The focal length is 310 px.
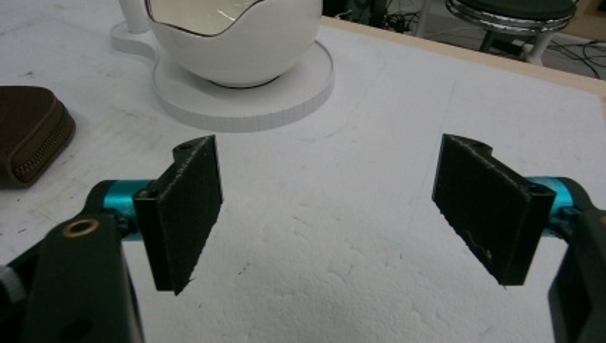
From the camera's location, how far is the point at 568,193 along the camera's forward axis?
8.0 cm

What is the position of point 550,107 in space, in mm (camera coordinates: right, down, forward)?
(223, -58, 275)

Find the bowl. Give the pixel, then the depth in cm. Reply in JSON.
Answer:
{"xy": [236, 35], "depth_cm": 20.0}

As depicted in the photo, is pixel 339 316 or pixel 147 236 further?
pixel 339 316

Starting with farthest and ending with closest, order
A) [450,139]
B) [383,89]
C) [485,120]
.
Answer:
[383,89] > [485,120] > [450,139]

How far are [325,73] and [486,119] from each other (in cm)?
14.4

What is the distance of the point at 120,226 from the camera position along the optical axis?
0.08 metres

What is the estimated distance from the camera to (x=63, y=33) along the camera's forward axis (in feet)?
1.17

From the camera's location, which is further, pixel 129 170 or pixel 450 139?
pixel 129 170

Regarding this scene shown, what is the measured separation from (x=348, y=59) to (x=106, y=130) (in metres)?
0.24

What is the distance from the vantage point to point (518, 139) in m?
0.24

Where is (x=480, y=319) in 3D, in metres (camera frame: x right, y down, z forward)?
(0.087, 0.072, 0.150)

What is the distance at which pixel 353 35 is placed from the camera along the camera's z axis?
36.9 centimetres

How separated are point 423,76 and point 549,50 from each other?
1.92 m

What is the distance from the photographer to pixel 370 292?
0.16m

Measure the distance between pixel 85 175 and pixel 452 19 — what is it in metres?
2.27

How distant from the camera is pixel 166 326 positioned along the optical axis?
146 millimetres

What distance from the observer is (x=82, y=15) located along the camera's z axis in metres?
0.39
